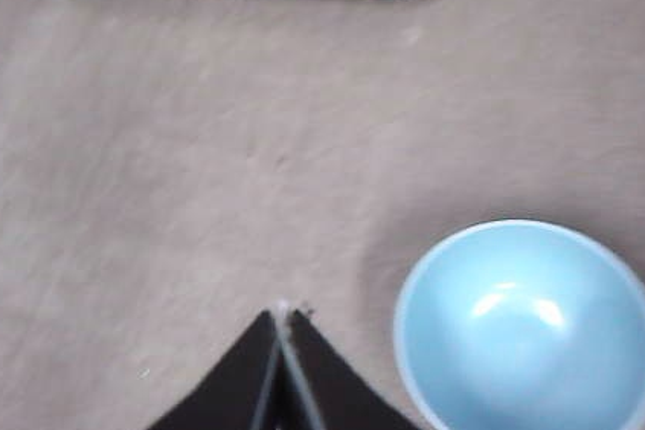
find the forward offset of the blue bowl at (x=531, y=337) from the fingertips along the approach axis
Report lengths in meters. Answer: I'd say 0.20 m.
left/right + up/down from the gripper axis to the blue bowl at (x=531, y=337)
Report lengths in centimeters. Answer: The gripper should go 13 cm to the right and 13 cm down.
